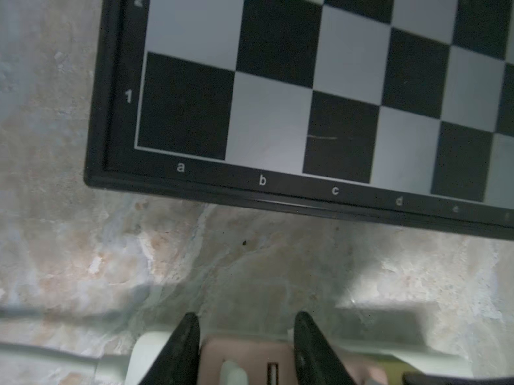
Required end-effector translation to the chessboard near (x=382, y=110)? Use mm.
Answer:
69 mm to the right, 76 mm up, 54 mm forward
